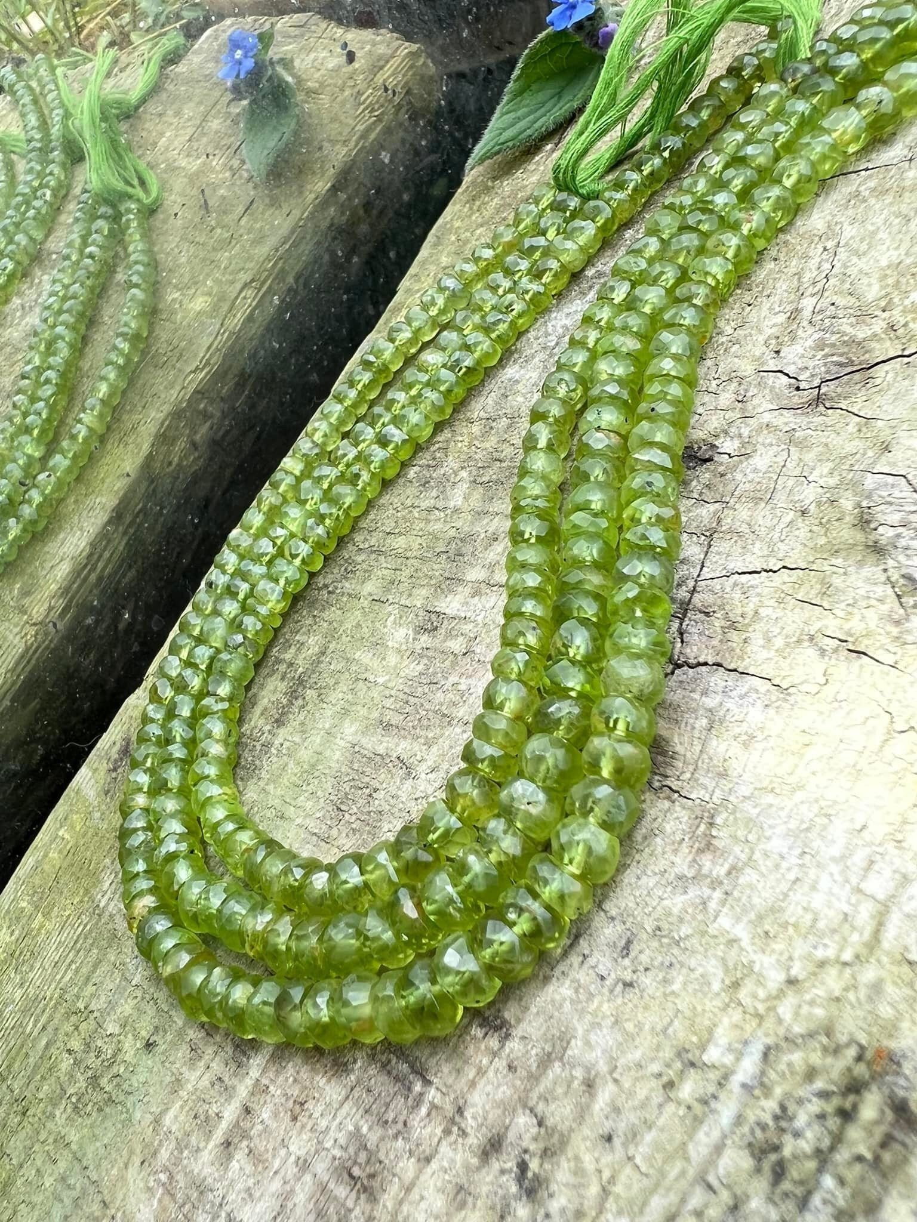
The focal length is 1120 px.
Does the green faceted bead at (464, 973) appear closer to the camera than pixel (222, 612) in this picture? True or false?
true
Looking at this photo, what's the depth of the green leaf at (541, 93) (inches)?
From the lens, the green leaf at (541, 93) is about 6.8 in away.
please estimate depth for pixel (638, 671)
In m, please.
From the lens, pixel (638, 671) is about 0.107 m away.
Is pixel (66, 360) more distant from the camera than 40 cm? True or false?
false
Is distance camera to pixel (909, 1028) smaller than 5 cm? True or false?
false
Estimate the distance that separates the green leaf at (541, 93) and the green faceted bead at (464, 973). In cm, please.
The straight-line distance between the green leaf at (541, 93) and the green faceted bead at (464, 973) is 13.3 cm.
